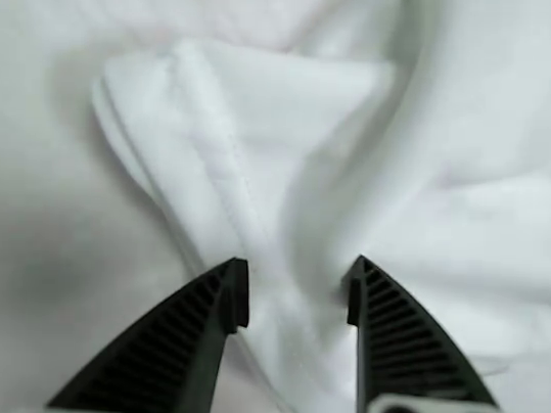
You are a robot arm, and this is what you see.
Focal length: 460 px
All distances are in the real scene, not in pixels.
straight-line distance the spot at x=442, y=62 to the spot at x=78, y=329: 5 inches
the spot at x=78, y=329 camera range: 5 inches
the spot at x=402, y=173 z-depth: 5 inches
the spot at x=26, y=377 distance to camera: 6 inches
the spot at x=371, y=247 distance from viewpoint: 6 inches
camera-to-spot at x=215, y=127 distance: 5 inches
